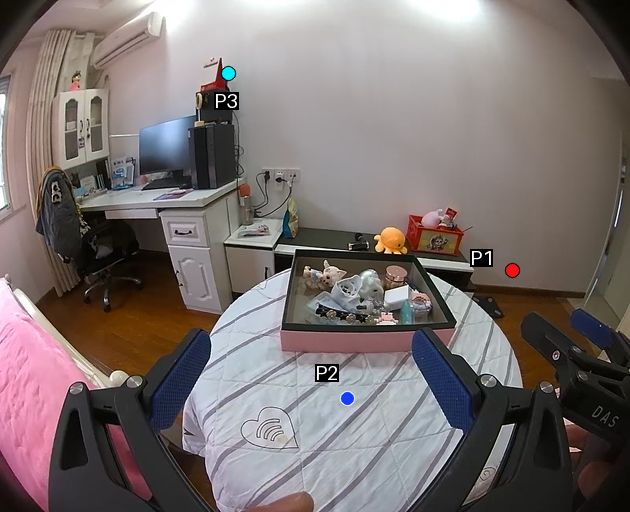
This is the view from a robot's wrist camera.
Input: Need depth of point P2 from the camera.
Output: Close to 28.5 centimeters.
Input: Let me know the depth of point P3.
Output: The camera is 108.3 centimeters from point P3.
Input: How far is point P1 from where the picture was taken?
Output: That's 153.7 centimeters.
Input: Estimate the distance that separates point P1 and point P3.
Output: roughly 257.7 centimeters
